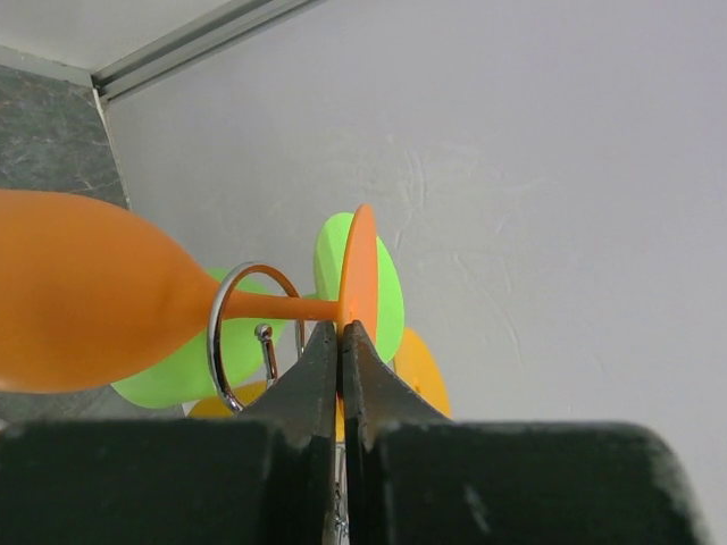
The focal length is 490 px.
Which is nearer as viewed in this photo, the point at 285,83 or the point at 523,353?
the point at 523,353

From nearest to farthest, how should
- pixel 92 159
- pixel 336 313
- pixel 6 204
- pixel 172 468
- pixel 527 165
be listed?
pixel 172 468, pixel 336 313, pixel 6 204, pixel 527 165, pixel 92 159

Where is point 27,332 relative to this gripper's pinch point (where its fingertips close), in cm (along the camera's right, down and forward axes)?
(-10.6, 0.3, 1.0)

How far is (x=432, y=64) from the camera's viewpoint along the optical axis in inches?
18.37

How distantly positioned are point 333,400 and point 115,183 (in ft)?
1.779

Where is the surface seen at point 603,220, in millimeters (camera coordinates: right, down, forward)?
(210, -45, 437)

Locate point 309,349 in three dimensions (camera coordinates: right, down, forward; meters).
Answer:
(-0.013, 0.018, 0.116)

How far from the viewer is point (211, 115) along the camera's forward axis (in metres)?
0.551

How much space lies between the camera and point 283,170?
1.745 feet

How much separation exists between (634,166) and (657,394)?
0.201 metres

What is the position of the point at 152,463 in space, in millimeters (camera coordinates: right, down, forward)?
(-14, 13, 32)

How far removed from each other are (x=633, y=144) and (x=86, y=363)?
17.12 inches

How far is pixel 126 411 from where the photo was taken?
1.623ft

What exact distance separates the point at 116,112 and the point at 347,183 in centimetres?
29.7

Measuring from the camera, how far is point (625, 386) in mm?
448

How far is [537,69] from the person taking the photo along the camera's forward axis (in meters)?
0.438

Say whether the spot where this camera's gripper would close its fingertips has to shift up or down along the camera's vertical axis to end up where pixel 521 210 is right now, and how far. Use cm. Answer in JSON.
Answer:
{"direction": "up", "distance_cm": 7.4}

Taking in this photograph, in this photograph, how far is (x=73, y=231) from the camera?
16.9cm

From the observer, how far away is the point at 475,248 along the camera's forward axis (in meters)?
0.476

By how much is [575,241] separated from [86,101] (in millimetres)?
527

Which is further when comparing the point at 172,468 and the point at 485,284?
the point at 485,284

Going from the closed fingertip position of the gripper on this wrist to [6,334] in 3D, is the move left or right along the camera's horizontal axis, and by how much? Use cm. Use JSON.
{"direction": "left", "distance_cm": 11.3}

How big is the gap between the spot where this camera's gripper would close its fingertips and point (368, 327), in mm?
18

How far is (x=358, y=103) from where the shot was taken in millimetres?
495

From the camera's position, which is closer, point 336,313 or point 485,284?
point 336,313

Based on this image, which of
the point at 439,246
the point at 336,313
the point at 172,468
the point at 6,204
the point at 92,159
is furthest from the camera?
the point at 92,159

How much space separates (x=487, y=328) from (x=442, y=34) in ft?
0.925
